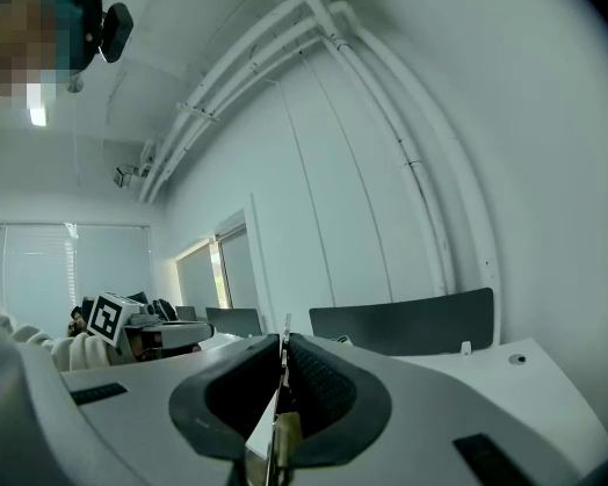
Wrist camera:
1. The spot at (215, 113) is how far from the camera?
1.29 metres
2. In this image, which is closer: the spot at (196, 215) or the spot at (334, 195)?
the spot at (334, 195)
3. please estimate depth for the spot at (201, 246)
1.97 metres
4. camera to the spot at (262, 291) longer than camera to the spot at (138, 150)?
no
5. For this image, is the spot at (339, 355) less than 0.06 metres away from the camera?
no
